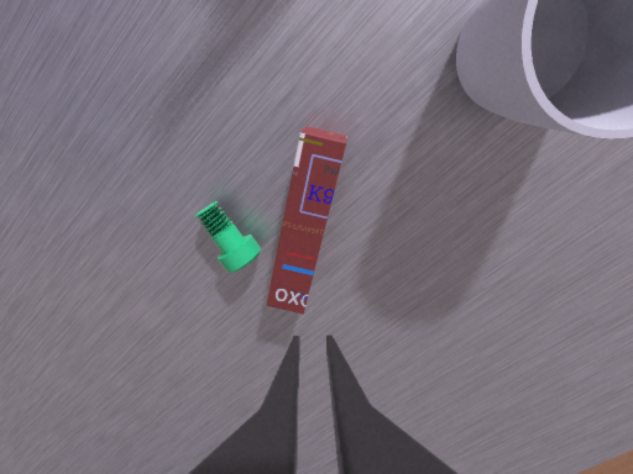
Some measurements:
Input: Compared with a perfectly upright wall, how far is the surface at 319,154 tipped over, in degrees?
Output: 90°
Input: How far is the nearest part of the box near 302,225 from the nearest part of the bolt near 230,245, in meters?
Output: 0.015 m
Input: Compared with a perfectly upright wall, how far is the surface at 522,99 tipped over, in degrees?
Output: 0°
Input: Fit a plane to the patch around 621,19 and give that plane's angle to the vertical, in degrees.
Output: 4°
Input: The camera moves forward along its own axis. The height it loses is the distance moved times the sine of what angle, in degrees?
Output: 67°
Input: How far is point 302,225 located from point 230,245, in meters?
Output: 0.060 m
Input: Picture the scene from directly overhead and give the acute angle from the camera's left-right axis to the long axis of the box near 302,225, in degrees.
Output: 77°
